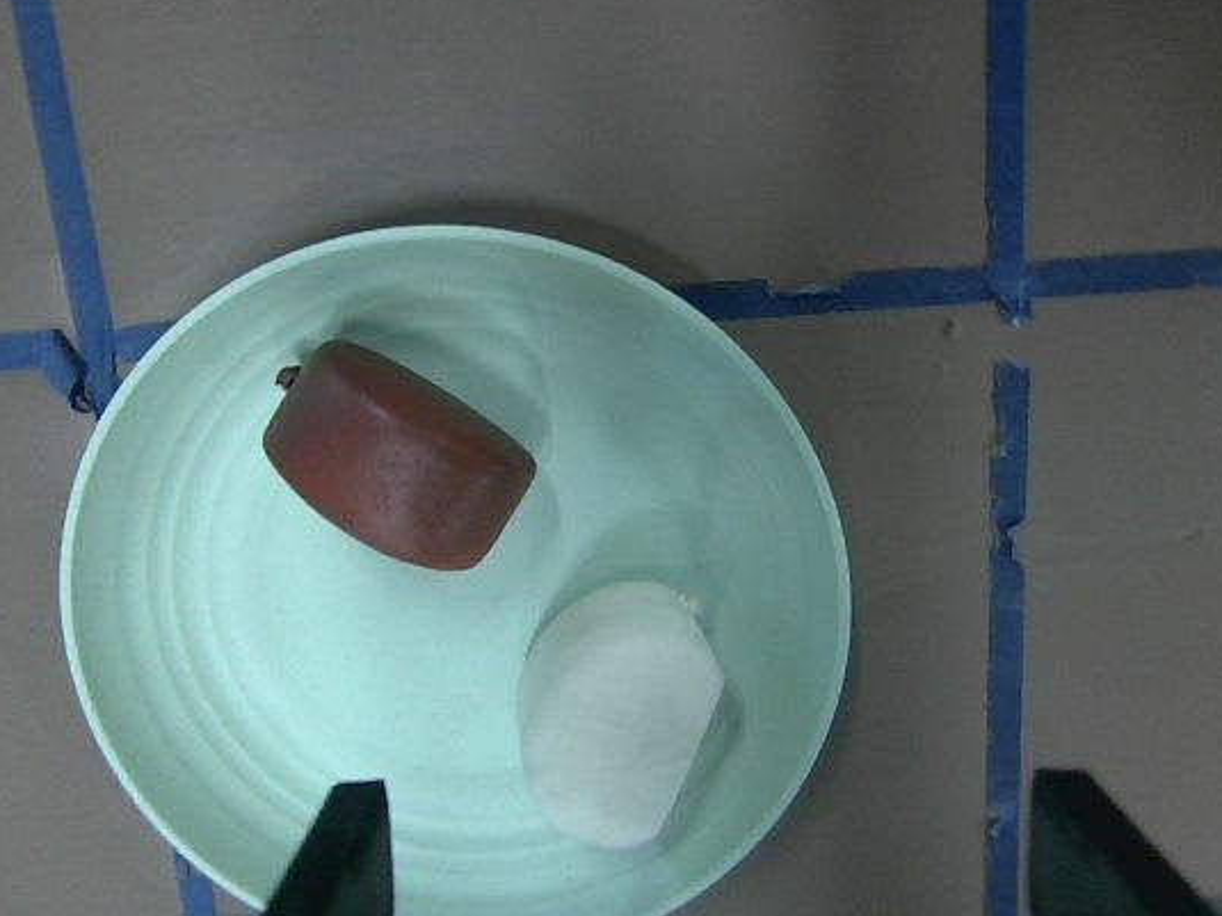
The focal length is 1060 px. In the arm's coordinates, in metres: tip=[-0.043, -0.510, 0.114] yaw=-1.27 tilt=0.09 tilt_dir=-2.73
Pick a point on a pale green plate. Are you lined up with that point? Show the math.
Pale green plate: at (261, 661)
Where the gripper would land: (664, 544)
Error right in the picture ≈ -0.111 m
Error up in the picture ≈ -0.030 m
Picture right, in the arm's axes = (cos(yaw), sin(yaw)) = (cos(-1.27), sin(-1.27)) = (0.296, -0.955)
Picture up, in the arm's axes = (-sin(yaw), cos(yaw)) = (0.955, 0.296)
Move = error right · picture right + error up · picture up = -0.111 · (0.296, -0.955) + (-0.030) · (0.955, 0.296) = (-0.062, 0.097) m
Target = tip + move = (-0.043, -0.510) + (-0.062, 0.097) = (-0.105, -0.413) m
Length of the move = √((-0.062)² + 0.097²) = 0.115 m
Lined up (within 0.02 m)? 0.115 ≥ 0.02, so no
